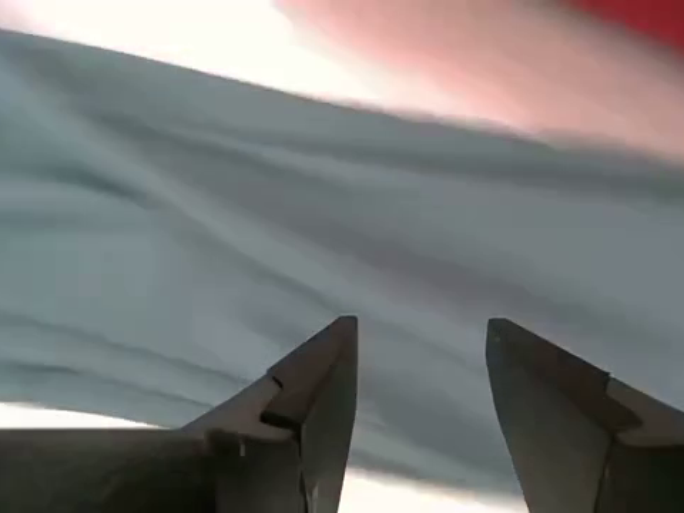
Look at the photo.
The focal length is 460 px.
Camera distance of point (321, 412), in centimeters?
6.9 centimeters.
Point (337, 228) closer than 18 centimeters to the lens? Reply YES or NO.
NO.
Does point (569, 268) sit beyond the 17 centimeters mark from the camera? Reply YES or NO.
YES.
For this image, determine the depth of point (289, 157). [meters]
0.311 meters.
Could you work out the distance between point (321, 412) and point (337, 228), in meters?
0.230 meters.
